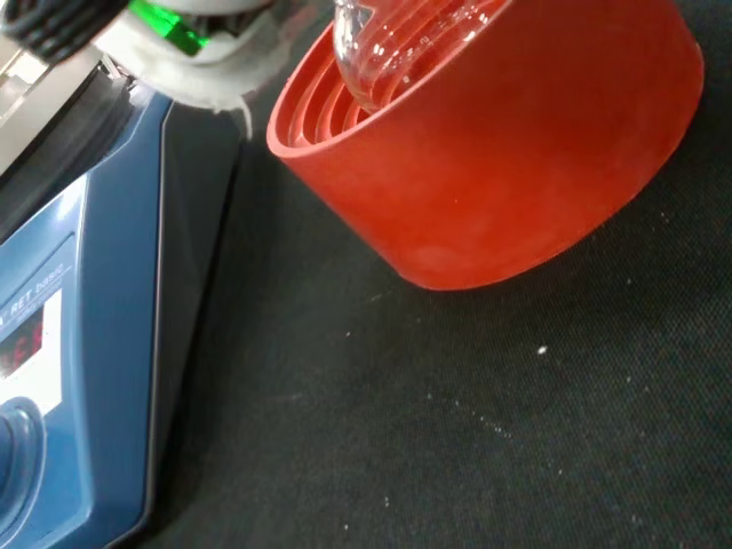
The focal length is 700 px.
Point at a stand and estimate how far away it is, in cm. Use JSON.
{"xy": [515, 150], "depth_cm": 13.6}
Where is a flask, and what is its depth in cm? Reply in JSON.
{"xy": [395, 39], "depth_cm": 16.0}
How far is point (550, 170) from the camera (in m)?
0.140
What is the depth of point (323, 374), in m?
0.184
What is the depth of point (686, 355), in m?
0.116
